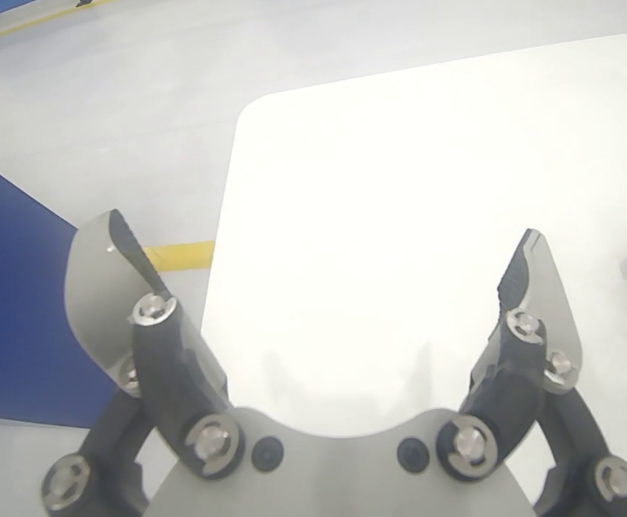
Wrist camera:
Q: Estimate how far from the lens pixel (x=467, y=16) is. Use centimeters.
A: 152.2 centimeters.
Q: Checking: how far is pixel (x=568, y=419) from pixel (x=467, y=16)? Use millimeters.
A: 2050 millimeters.
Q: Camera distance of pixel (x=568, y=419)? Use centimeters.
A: 7.6 centimeters.
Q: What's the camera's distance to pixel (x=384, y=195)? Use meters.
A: 0.361 meters.
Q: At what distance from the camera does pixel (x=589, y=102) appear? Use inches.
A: 13.8 inches.
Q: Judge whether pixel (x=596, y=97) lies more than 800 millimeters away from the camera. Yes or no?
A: No.
